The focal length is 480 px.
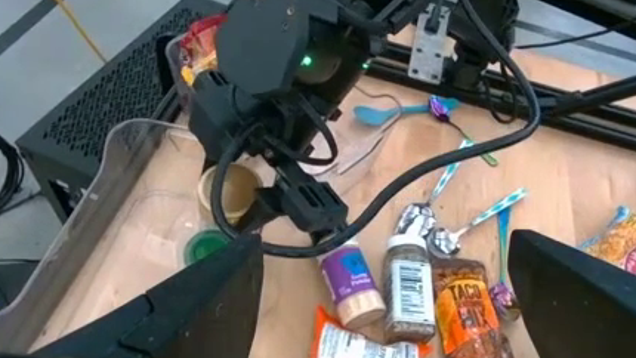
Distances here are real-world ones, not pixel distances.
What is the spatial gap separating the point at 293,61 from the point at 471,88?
495mm

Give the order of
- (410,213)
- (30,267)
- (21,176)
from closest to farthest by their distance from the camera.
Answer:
1. (410,213)
2. (30,267)
3. (21,176)

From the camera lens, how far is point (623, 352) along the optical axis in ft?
0.226

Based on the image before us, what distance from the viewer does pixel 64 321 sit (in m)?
0.463

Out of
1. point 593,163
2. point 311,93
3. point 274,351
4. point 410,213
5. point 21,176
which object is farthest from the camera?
point 21,176

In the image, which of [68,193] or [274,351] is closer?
[274,351]

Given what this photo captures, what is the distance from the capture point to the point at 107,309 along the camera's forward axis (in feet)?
1.558

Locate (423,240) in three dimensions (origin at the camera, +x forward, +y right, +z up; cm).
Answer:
(51.8, 11.5, -6.6)

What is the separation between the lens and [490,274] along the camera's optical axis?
21.57 inches

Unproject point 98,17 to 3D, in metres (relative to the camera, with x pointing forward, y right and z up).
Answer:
(2.001, -0.914, 0.677)

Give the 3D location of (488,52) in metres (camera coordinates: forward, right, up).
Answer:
(0.660, 0.242, 0.179)

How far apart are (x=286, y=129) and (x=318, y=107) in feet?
0.100

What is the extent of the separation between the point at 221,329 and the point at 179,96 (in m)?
0.582

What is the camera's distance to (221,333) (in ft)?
0.268

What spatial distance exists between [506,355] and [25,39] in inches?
81.05

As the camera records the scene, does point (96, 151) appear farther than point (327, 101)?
Yes

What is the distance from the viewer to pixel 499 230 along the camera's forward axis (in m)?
0.586

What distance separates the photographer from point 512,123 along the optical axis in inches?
27.74

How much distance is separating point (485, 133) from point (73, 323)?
0.562 m

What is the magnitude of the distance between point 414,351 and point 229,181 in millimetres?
234

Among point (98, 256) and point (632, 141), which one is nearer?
point (98, 256)

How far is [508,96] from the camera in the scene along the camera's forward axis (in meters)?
0.709

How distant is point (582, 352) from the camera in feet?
0.259
